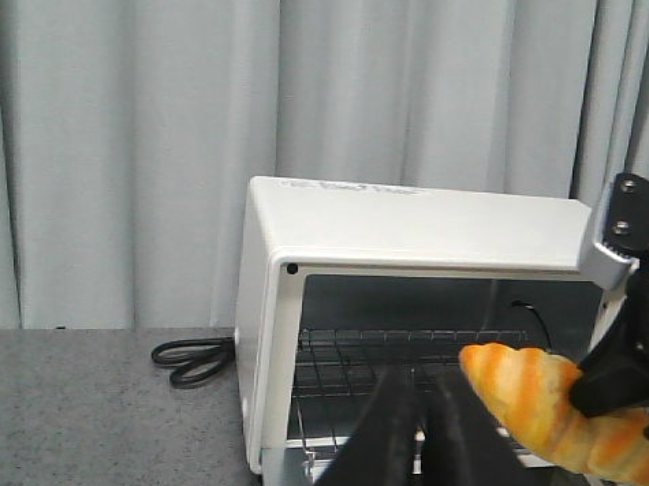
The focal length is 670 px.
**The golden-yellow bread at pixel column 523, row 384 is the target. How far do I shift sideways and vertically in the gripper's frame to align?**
6.5 centimetres right, then 16.8 centimetres down

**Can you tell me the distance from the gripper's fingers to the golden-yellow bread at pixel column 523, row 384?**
31.8 centimetres

